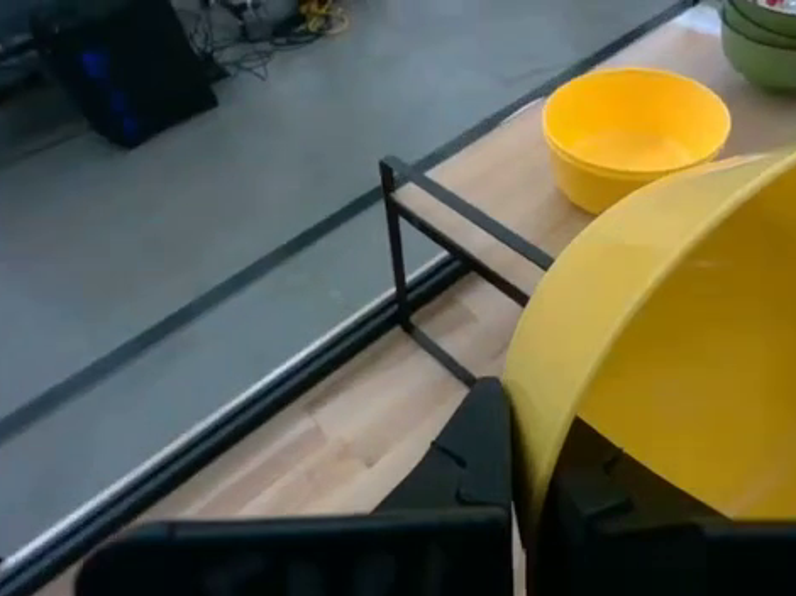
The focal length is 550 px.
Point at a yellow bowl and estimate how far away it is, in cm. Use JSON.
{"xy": [637, 121], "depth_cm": 40.2}
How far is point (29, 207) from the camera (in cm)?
215.5
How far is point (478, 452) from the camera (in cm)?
7.4
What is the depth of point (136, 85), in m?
2.146
